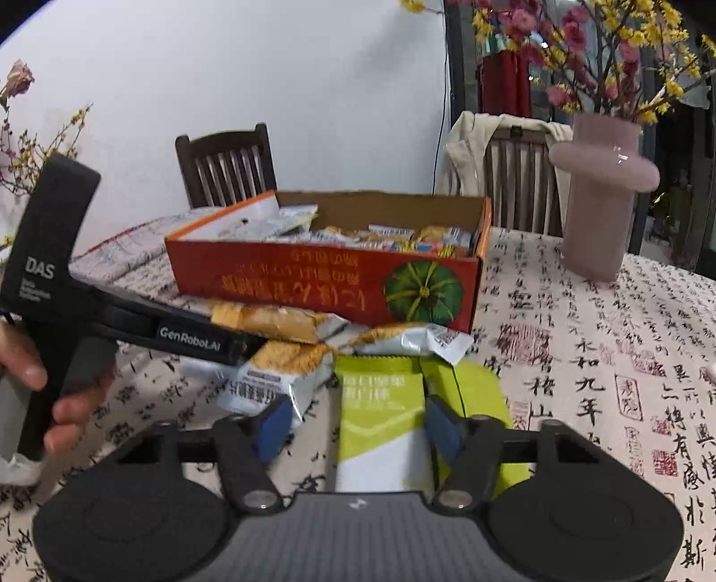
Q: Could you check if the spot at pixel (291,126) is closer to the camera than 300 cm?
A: yes
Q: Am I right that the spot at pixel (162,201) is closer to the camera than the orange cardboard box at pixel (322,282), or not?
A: no
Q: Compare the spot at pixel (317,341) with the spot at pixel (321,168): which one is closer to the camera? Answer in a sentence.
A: It's the spot at pixel (317,341).
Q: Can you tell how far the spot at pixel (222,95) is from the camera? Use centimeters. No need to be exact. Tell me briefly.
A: Depth: 88 cm.
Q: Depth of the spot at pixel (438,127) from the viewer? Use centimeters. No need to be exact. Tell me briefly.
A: Depth: 149 cm.
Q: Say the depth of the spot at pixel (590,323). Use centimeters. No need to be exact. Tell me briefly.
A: Somewhere near 25 cm.
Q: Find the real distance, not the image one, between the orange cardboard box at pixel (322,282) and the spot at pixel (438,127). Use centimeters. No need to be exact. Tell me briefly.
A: Approximately 164 cm.
